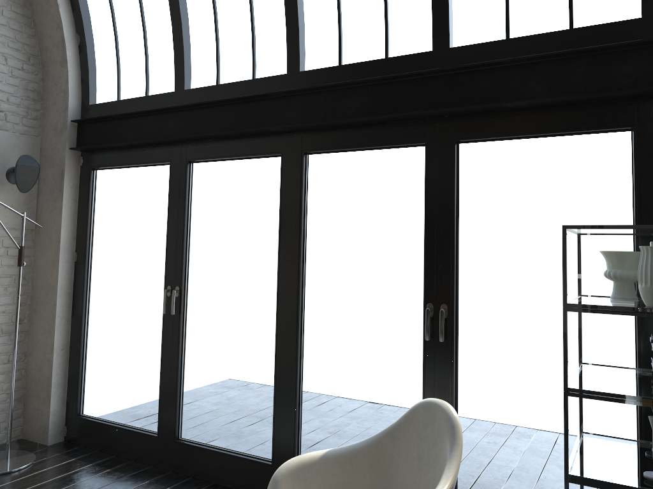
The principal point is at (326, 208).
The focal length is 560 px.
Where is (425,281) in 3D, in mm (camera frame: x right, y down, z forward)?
(567, 419, 3225)

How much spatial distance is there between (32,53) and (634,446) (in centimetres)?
504

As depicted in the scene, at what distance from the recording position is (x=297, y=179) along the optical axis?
12.1 ft

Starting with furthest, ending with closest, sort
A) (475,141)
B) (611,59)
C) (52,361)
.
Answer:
(52,361) > (475,141) > (611,59)

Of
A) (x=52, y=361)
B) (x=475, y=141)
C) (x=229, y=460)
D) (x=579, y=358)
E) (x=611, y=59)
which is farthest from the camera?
(x=52, y=361)

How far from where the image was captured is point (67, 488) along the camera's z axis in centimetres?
371

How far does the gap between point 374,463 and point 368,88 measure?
2096 millimetres

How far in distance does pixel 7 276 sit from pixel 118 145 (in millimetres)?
1406

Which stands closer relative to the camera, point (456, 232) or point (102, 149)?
point (456, 232)

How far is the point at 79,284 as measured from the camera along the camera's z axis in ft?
15.3

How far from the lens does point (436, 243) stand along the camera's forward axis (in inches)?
126

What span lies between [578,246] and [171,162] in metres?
2.94

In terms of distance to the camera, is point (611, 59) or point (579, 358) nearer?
point (579, 358)

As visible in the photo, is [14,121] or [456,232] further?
[14,121]

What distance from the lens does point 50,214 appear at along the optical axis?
4.70 meters

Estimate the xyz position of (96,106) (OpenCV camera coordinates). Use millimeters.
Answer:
(-1917, -846, 4707)

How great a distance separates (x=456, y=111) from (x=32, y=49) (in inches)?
146

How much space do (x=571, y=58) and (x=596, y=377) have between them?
1.62 metres

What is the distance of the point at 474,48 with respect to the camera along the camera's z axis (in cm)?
318

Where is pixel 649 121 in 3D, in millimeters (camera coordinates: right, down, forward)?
(1570, -421, 2743)

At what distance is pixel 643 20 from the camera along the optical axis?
278 cm

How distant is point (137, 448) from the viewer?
419cm

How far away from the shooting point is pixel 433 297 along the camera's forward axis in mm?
3195
